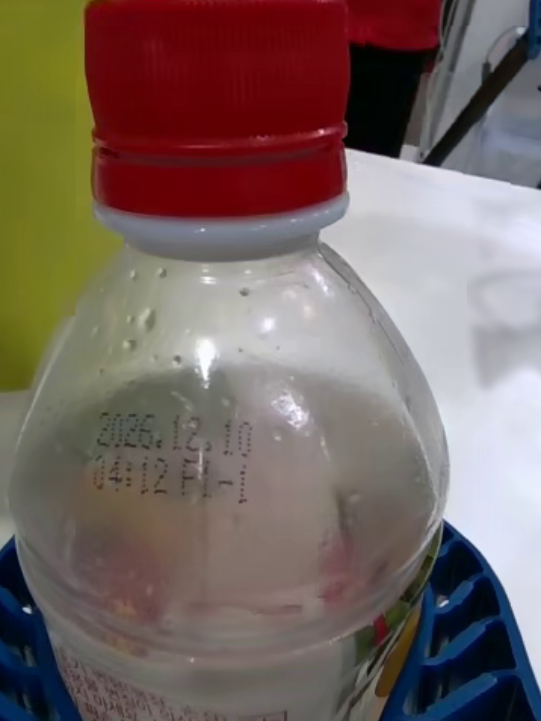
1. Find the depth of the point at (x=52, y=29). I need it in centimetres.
22.0 centimetres
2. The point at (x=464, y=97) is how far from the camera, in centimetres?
241.9 centimetres
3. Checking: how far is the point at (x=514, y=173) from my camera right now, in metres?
2.219 metres
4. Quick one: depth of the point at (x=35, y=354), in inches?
13.2 inches
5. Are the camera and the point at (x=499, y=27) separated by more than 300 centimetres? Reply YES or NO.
NO
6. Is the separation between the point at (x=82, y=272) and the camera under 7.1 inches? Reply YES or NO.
NO
